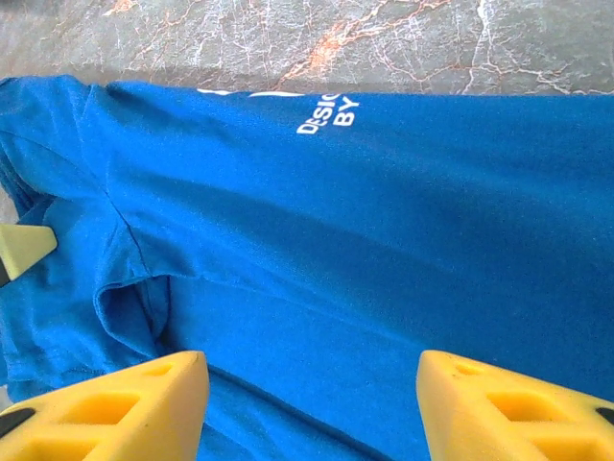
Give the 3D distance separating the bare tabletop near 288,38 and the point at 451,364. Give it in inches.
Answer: 5.9
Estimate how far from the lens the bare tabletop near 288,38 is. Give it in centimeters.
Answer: 16.8
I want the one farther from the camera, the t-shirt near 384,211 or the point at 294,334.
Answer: point at 294,334
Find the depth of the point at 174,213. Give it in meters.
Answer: 0.168
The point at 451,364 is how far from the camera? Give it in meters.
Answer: 0.080
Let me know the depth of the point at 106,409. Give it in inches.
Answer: 2.8
